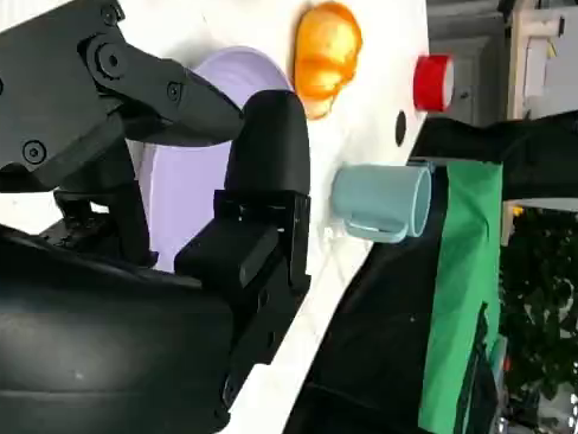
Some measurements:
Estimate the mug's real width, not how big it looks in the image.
approximately 11.2 cm
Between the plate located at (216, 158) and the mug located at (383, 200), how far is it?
approximately 23.8 cm
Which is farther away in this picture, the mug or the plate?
the mug
